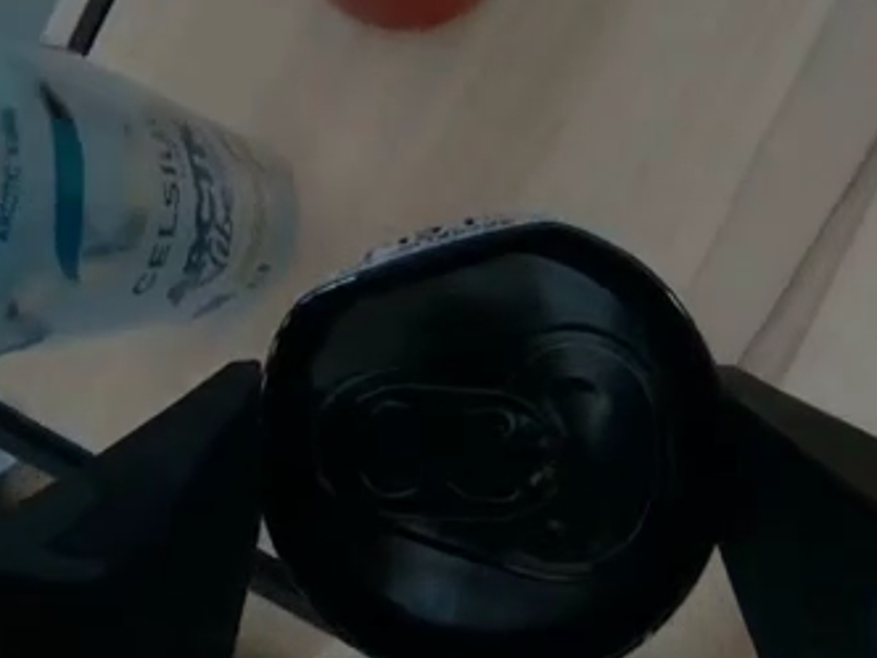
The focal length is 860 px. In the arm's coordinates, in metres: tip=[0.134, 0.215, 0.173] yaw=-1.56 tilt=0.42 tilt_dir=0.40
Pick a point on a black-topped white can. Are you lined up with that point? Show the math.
Black-topped white can: at (484, 439)
Going straight down, the gripper lands at: (505, 412)
Gap right in the picture ≈ -0.001 m
Gap up in the picture ≈ -0.002 m
Picture right, in the arm's axes = (cos(yaw), sin(yaw)) = (cos(-1.56), sin(-1.56)) = (0.011, -1.000)
Picture up, in the arm's axes = (-sin(yaw), cos(yaw)) = (1.000, 0.011)
Move = gap right × picture right + gap up × picture up = -0.001 × (0.011, -1.000) + (-0.002) × (1.000, 0.011) = (-0.002, 0.001) m
Goal = tip + move = (0.134, 0.215) + (-0.002, 0.001) = (0.132, 0.216) m
Distance to move = √((-0.002)² + 0.001²) = 0.002 m
Lined up (within 0.02 m)? 0.002 < 0.02, so yes
